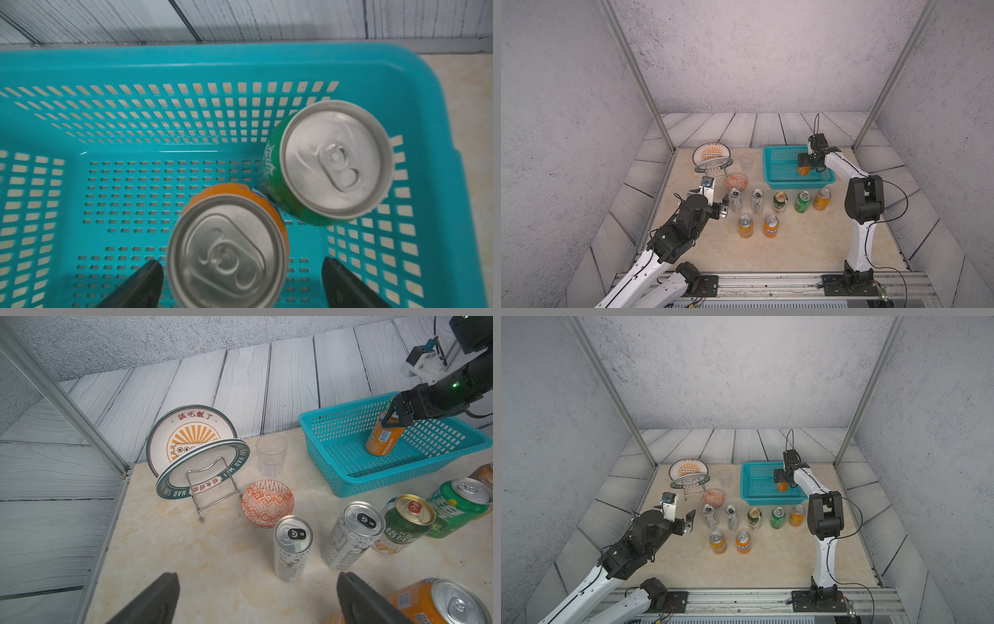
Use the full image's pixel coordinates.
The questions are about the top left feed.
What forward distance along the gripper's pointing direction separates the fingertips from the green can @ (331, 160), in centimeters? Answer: Approx. 1.4 centimeters
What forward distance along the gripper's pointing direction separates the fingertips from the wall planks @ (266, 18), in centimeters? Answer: Approx. 18.6 centimeters
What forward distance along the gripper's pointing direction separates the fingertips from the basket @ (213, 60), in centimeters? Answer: Approx. 6.6 centimeters
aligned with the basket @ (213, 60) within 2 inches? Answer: No
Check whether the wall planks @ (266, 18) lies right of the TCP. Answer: Yes
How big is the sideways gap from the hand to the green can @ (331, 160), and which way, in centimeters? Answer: Right 4.2 centimeters
